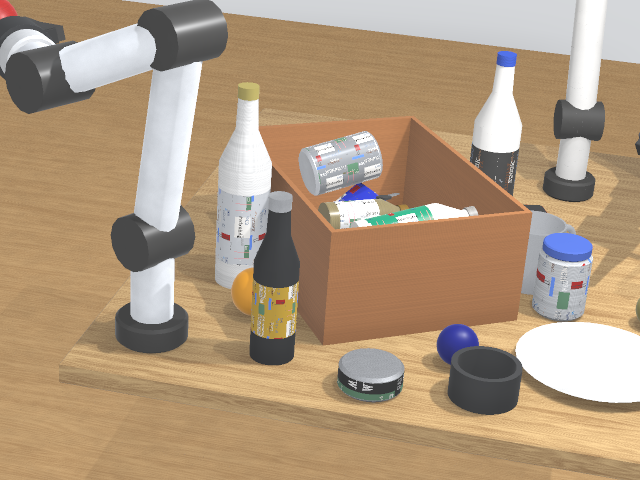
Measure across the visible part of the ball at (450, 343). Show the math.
Physical span ≈ 5.3 cm
Edge pixels: (438, 352), (471, 330)
Apparent span = √((471 - 438)² + (352 - 330)²) = 40 px
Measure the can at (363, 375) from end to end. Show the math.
Physical span ≈ 8.3 cm
Edge pixels: (338, 375), (403, 375)
Apparent span = 403 - 338 = 65 px
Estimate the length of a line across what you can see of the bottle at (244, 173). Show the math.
Physical span ≈ 27.7 cm
Edge pixels: (240, 271), (249, 82)
Apparent span = √((249 - 240)² + (271 - 82)²) = 189 px
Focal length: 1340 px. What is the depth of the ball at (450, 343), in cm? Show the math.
Distance from the camera = focal length × physical span / apparent span = 1340 × 5.3 / 40 = 177.6 cm
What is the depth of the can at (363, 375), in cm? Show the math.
Distance from the camera = focal length × physical span / apparent span = 1340 × 8.3 / 65 = 171.1 cm
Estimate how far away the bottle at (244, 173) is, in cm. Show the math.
Distance from the camera = focal length × physical span / apparent span = 1340 × 27.7 / 189 = 196.4 cm
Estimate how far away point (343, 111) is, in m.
5.425
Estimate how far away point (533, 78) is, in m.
5.997
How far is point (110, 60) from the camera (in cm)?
158.7
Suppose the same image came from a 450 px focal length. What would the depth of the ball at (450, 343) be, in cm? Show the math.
Distance from the camera = focal length × physical span / apparent span = 450 × 5.3 / 40 = 59.6 cm
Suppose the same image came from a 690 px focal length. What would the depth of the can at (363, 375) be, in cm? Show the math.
Distance from the camera = focal length × physical span / apparent span = 690 × 8.3 / 65 = 88.1 cm
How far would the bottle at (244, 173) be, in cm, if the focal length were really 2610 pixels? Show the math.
Distance from the camera = focal length × physical span / apparent span = 2610 × 27.7 / 189 = 382.5 cm
